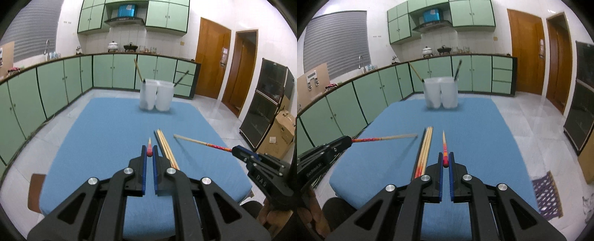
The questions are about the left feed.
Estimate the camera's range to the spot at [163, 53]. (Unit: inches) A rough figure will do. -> Around 87 in.
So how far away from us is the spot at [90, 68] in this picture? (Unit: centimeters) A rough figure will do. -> About 188 cm.
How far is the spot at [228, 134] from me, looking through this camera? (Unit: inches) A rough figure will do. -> Looks like 52 in.
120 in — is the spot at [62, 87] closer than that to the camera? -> Yes
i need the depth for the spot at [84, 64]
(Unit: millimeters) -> The camera is 1642 mm from the spot at [84, 64].
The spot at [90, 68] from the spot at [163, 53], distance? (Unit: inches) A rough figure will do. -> Somewhere around 63 in.
